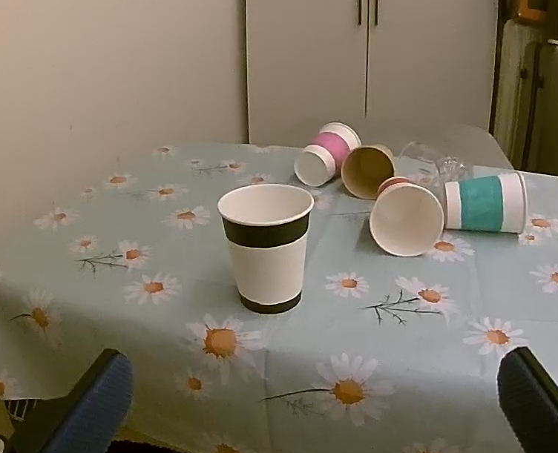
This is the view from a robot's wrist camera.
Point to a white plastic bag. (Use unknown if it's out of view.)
unknown

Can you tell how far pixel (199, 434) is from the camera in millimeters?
396 mm

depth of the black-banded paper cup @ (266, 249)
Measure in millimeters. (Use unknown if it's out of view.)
343 mm

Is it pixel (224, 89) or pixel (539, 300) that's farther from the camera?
pixel (224, 89)

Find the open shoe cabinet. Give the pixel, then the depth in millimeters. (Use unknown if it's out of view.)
unknown

